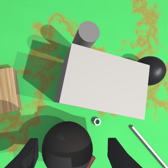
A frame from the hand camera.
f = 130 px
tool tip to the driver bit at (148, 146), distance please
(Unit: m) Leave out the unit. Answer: 0.124
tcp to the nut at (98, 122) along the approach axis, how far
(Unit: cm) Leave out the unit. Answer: 4.1
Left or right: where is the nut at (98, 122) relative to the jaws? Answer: right
